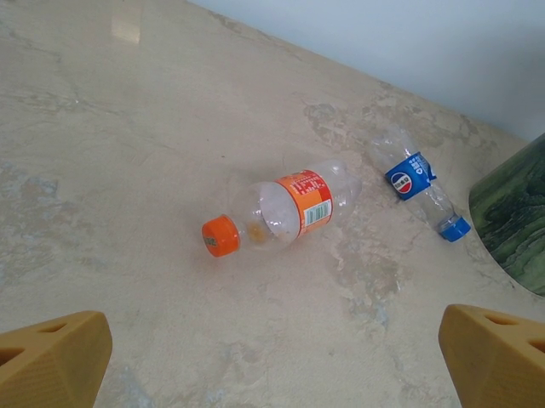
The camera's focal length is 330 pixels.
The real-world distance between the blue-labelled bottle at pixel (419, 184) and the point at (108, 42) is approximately 0.40 meters.
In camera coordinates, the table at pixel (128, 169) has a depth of 0.31 meters.
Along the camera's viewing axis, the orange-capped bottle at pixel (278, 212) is 0.28 meters out.
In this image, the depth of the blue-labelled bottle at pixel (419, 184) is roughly 0.38 meters.
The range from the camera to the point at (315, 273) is 0.32 meters.
